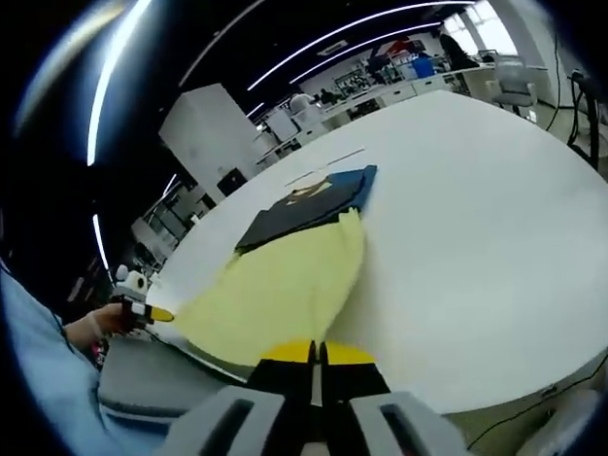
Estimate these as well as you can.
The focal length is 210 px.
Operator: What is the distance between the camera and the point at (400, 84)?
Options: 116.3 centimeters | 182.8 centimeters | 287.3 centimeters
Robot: 182.8 centimeters
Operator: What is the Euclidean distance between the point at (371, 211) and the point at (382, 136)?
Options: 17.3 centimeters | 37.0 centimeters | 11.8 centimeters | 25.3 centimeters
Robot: 37.0 centimeters
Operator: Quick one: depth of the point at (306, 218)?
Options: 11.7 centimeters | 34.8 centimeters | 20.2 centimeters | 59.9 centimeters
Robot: 34.8 centimeters
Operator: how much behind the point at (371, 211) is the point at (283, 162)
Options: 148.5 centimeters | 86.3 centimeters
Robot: 86.3 centimeters
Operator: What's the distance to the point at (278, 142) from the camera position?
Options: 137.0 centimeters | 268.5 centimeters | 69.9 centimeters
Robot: 268.5 centimeters
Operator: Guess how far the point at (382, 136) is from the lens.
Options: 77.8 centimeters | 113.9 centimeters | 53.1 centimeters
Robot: 53.1 centimeters
